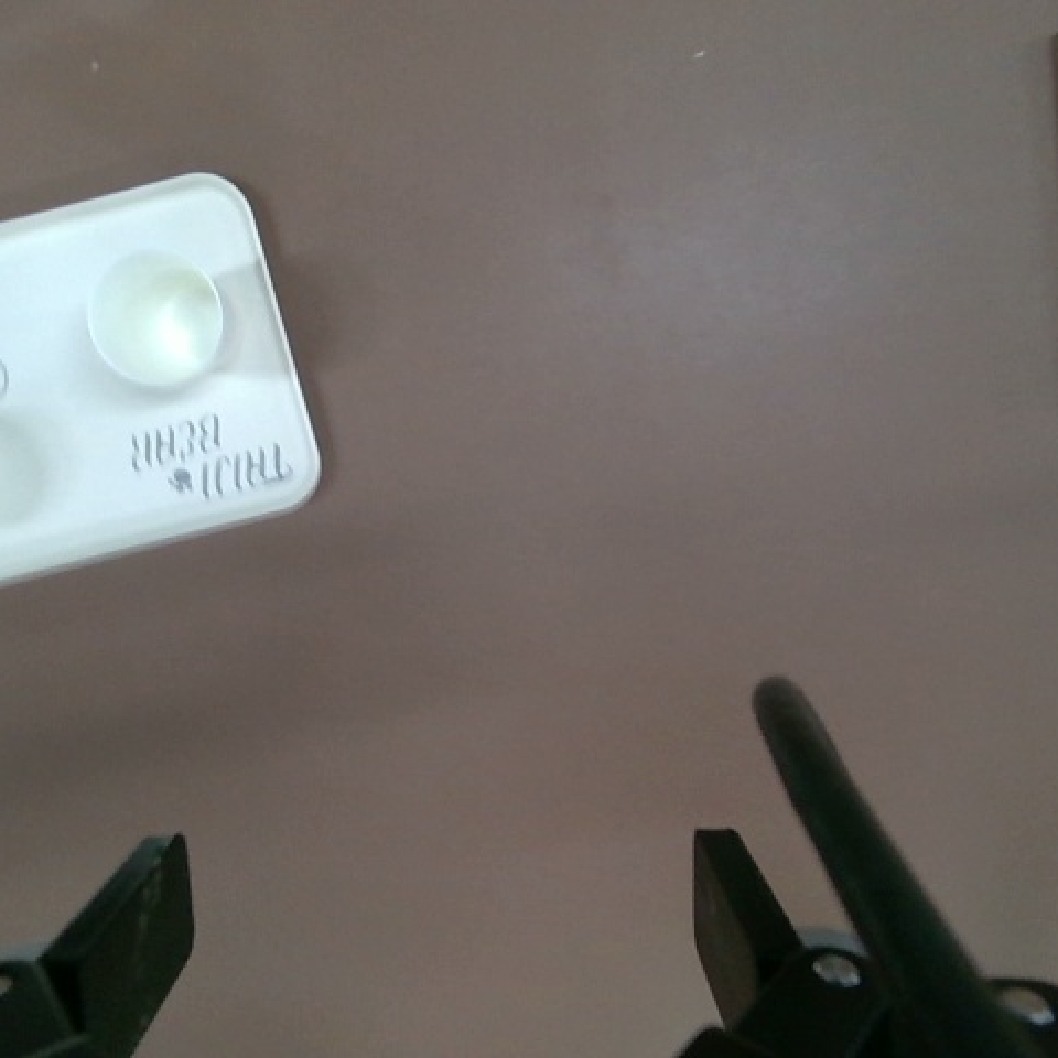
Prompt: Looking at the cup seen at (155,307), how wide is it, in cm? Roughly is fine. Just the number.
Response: 8

